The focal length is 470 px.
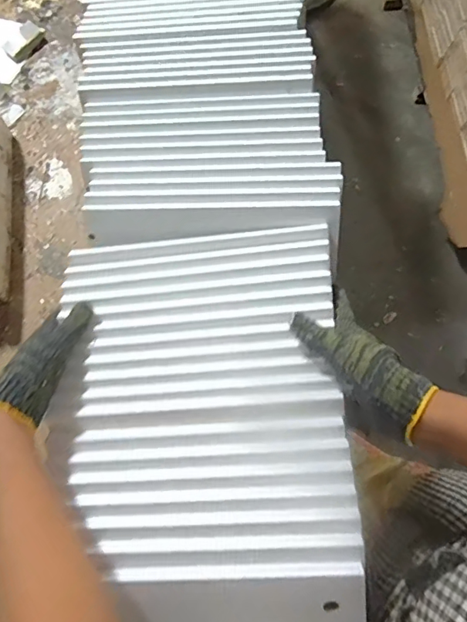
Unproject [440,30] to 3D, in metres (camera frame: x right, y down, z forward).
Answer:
(0.662, -0.905, 1.429)

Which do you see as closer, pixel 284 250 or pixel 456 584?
pixel 456 584

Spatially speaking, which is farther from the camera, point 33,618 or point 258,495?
point 258,495

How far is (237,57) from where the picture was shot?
1.839ft

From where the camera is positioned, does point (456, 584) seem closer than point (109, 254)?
Yes

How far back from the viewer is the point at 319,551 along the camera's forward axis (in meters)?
0.464

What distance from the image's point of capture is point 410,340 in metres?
1.405

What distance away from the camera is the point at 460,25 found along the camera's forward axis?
134.5 centimetres

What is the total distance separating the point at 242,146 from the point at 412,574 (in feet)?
1.546

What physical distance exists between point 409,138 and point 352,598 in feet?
4.822

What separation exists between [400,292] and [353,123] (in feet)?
2.475

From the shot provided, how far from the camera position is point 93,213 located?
534 mm

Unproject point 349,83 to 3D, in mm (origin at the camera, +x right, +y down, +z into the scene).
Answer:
(439, -870, 1697)

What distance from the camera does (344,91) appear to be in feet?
5.613

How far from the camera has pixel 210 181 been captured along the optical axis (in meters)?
0.539

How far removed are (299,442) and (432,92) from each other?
1473 mm

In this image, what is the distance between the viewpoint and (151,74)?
570 millimetres

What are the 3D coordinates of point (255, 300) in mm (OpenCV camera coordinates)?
(22, -15, 505)

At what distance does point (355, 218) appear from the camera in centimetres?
147.0

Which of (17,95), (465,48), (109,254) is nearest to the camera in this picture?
(109,254)

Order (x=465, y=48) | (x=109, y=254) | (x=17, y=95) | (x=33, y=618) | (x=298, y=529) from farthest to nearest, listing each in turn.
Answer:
(x=465, y=48) > (x=17, y=95) > (x=109, y=254) > (x=298, y=529) > (x=33, y=618)

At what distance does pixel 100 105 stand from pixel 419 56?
1415mm

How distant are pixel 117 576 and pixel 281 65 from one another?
0.575 m
